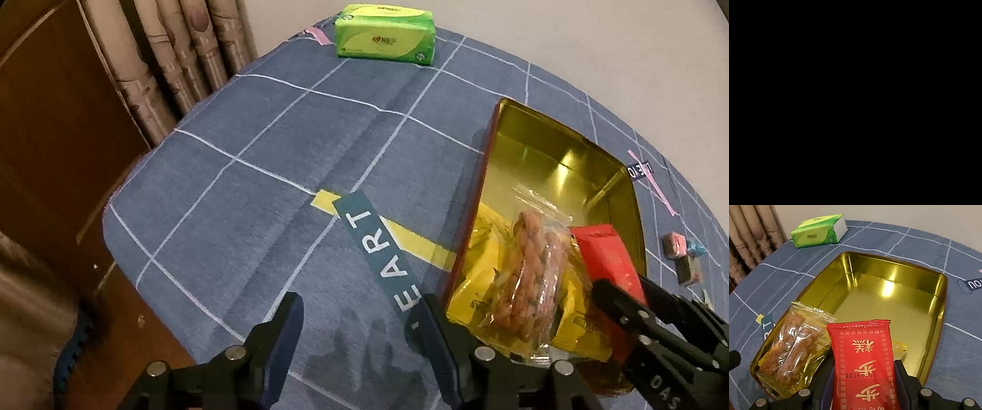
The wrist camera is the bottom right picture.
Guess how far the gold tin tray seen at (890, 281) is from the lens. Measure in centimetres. 25.4 cm
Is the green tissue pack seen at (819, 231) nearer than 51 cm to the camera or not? Yes
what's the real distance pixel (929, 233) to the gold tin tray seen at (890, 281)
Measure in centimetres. 26.1 cm
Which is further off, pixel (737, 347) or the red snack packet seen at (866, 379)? Pixel (737, 347)
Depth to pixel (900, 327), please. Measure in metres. 0.198 m
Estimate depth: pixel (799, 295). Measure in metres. 0.198 m
